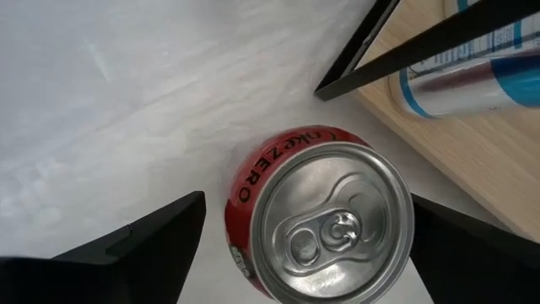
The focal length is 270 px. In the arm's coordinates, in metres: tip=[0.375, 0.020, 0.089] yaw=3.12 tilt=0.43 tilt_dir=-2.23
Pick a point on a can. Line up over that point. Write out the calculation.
Can: at (319, 214)
Spot straight below the gripper: (297, 202)
Gap right in the image ≈ -0.003 m
Gap up in the image ≈ 0.001 m
Image right, in the arm's axes = (cos(yaw), sin(yaw)) = (cos(3.12), sin(3.12)) = (-1.000, 0.022)
Image up, in the arm's axes = (-sin(yaw), cos(yaw)) = (-0.022, -1.000)
Move = gap right × image right + gap up × image up = -0.003 × (-1.000, 0.022) + 0.001 × (-0.022, -1.000) = (0.003, -0.001) m
Goal = tip + move = (0.375, 0.020) + (0.003, -0.001) = (0.378, 0.019) m
Distance to move = √(0.003² + (-0.001)²) = 0.003 m
Lined up before the move (within 0.02 m)? 0.003 < 0.02, so yes
